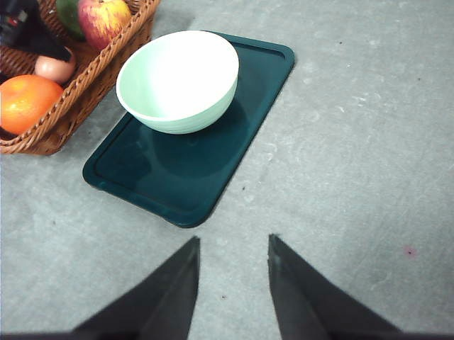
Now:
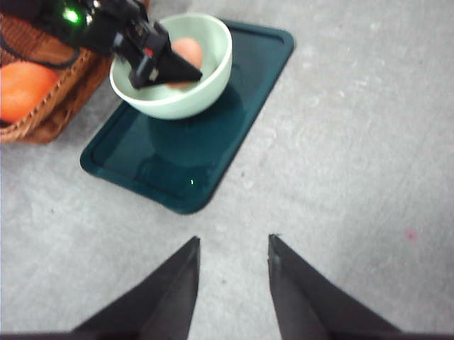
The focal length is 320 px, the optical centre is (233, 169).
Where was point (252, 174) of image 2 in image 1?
[253, 188]
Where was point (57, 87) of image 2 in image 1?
[61, 99]
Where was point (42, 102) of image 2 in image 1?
[47, 114]
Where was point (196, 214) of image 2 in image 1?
[196, 228]
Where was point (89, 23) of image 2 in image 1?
moved
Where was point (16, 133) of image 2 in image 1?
[20, 145]
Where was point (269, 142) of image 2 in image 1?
[270, 156]
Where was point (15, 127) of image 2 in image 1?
[20, 139]
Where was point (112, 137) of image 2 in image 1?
[114, 149]
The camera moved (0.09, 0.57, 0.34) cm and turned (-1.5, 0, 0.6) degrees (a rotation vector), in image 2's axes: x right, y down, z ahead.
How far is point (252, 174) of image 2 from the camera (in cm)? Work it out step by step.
Match in image 1: (253, 188)
Lens distortion: small
Corrected for the turn = (253, 188) rotated by (1.5, 0, -0.6) degrees = (253, 179)
Disparity in y = 179 - 174 = 5 px, too small to triangulate
Depth by eye ≈ 32.4 cm
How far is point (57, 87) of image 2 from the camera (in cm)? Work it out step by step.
Match in image 1: (61, 99)
Lens distortion: small
Corrected for the turn = (61, 99) rotated by (1.5, 0, -0.6) degrees = (59, 92)
Disparity in y = 92 - 87 = 5 px, too small to triangulate
Depth by eye ≈ 34.1 cm
